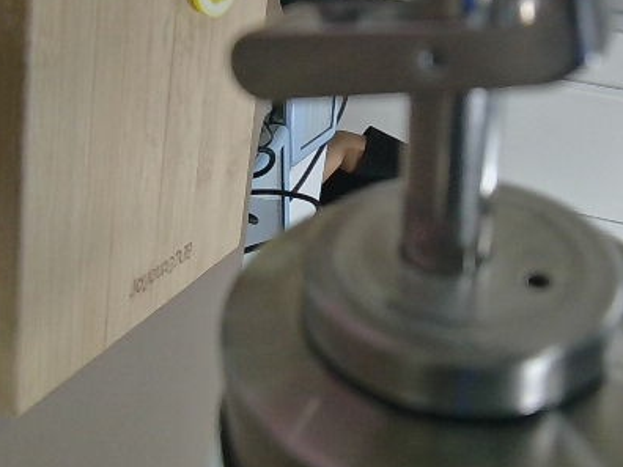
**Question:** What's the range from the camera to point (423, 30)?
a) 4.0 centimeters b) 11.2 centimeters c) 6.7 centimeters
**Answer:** b) 11.2 centimeters

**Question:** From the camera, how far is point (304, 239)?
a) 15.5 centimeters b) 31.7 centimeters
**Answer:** a) 15.5 centimeters

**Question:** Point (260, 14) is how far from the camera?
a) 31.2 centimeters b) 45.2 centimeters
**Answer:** b) 45.2 centimeters

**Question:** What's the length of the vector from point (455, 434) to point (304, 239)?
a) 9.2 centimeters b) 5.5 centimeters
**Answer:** b) 5.5 centimeters

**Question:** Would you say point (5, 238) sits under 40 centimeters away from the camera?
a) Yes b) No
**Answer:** a) Yes

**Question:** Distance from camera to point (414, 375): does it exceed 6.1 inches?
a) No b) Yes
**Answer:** a) No

